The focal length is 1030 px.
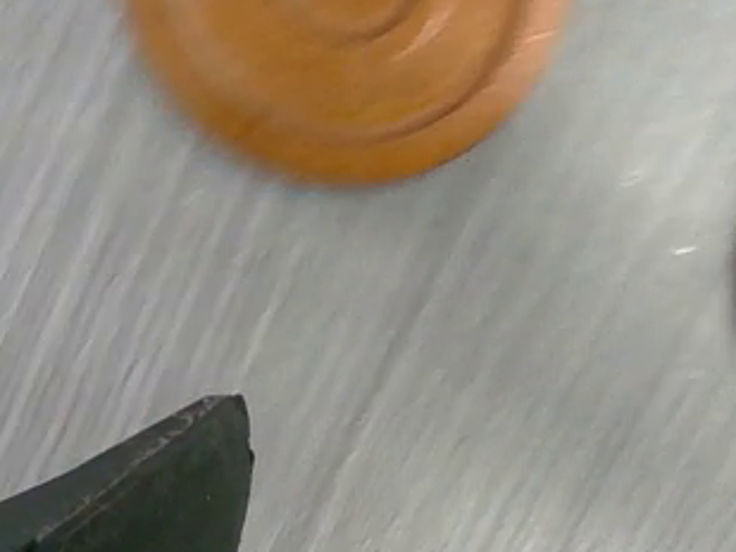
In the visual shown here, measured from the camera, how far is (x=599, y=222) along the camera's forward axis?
26.0 centimetres

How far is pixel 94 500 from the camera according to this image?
107 mm

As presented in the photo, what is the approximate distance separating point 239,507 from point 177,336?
5.30 inches

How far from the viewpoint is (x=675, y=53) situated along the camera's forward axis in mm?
253

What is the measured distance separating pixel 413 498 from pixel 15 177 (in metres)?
0.133

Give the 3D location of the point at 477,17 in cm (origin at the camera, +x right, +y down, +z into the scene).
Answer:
(2.7, -6.3, 25.1)

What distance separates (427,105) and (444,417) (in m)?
0.081

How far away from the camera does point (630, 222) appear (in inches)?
10.20

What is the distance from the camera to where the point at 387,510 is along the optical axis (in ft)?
0.910

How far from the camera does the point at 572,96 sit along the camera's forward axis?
25.8 centimetres

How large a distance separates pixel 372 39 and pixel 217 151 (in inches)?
1.98

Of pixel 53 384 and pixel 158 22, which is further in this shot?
pixel 53 384

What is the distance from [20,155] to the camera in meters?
0.283

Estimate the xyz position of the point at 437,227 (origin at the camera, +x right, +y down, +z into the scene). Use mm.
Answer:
(19, -13, 267)

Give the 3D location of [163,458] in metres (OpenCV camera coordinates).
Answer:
(-0.023, 0.021, 0.122)

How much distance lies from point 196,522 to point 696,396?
6.63 inches

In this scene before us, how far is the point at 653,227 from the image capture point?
0.847 ft

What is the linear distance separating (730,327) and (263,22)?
5.53 inches

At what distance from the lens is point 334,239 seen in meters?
0.272
